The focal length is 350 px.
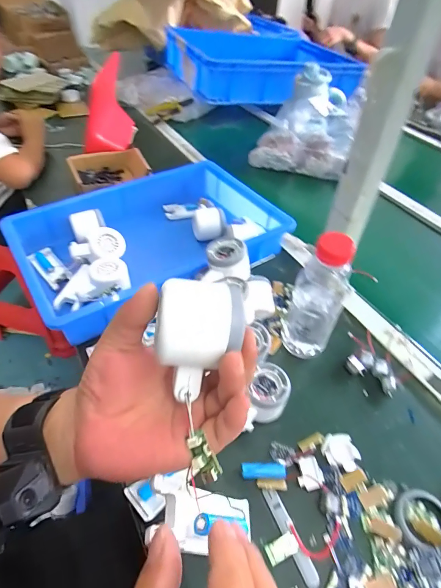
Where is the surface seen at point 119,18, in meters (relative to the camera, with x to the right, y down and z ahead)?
(-0.348, -0.948, 1.195)

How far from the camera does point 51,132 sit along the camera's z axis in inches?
39.61

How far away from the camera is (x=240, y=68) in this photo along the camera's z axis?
100.6 cm

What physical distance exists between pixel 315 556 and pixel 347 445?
0.121m

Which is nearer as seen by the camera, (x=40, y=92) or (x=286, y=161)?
(x=286, y=161)

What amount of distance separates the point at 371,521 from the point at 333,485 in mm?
48

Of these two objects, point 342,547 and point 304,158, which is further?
point 304,158

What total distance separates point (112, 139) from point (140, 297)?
0.923 meters

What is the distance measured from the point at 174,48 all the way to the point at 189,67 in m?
0.151

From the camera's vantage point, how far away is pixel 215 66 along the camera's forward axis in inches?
39.23

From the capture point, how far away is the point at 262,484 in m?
0.388

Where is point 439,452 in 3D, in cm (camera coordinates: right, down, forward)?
(27.0, 19.5, 42.8)

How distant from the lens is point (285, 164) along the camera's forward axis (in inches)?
34.50

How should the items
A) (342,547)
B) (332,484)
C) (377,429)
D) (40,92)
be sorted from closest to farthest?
(342,547)
(332,484)
(377,429)
(40,92)

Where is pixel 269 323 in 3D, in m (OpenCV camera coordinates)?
(0.076, 0.045, 0.542)

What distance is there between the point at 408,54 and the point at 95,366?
429mm

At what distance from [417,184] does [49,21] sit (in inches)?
59.46

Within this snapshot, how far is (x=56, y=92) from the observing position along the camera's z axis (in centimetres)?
110.8

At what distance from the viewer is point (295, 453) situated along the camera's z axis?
0.414m

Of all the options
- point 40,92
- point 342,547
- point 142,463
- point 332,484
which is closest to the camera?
point 142,463

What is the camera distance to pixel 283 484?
389 millimetres

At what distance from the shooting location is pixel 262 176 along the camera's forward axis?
93.4 centimetres

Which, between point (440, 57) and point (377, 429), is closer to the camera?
point (377, 429)
